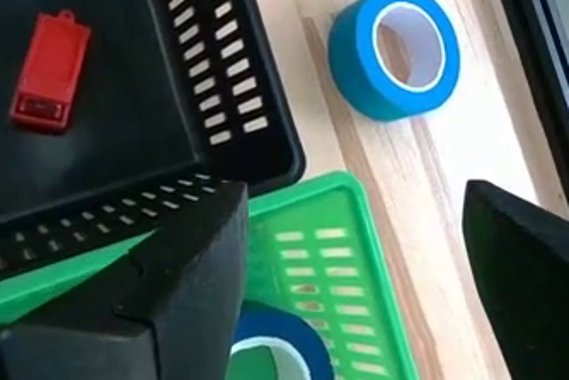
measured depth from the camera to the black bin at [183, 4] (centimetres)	20.6
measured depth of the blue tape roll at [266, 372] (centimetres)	21.0
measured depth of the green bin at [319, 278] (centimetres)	20.5
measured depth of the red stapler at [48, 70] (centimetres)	17.5
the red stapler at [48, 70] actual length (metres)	0.042
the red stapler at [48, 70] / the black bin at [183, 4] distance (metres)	0.055
